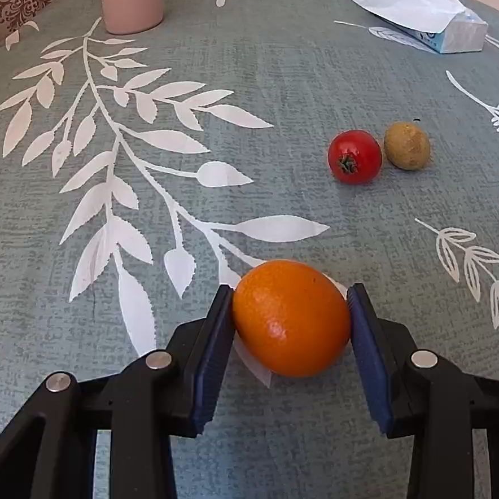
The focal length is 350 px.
1. Would the right arm have the shorter reach to the large tomato located at <354, 156>, if arms stood at the photo's left and right edges?
A) yes
B) no
A
2. If a robot misplaced the orange located at <292, 318> onto the kiwi's location, which direction in the image fixes it, left or right?
A) left
B) right
A
3. Is a leftward move in the image the correct choice for getting from the orange located at <292, 318> to the kiwi?
A) no
B) yes
A
4. In a horizontally flipped print of this photo, which half, right or left, should you tell a friend to check for the large tomato located at <354, 156>?
A) left
B) right
A
